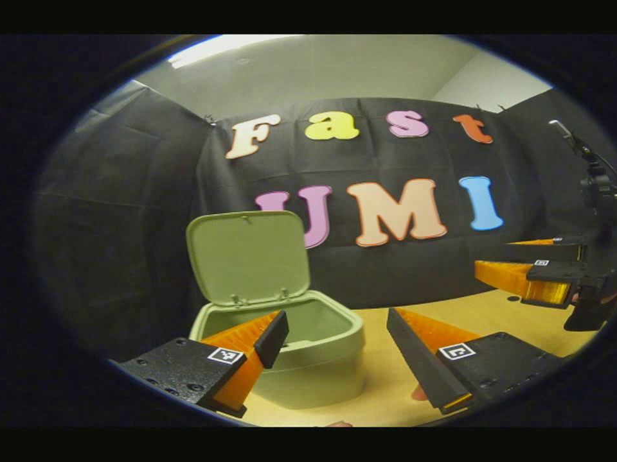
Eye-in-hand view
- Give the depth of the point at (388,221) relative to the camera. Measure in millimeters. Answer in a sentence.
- The distance between the lens and the point at (388,221) is 709 mm.
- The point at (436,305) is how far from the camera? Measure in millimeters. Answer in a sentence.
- The z-distance from the camera to the point at (436,305) is 664 mm.
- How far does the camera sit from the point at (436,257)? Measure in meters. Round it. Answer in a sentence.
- From where the picture was taken, the point at (436,257) is about 0.67 m away.
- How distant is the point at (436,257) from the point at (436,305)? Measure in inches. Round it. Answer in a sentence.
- Taking depth into account, the point at (436,305) and the point at (436,257) are 9 in apart.
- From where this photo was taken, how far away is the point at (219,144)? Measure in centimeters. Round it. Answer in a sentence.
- The point at (219,144) has a depth from the camera of 91 cm.
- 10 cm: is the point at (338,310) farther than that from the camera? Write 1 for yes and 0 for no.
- 1
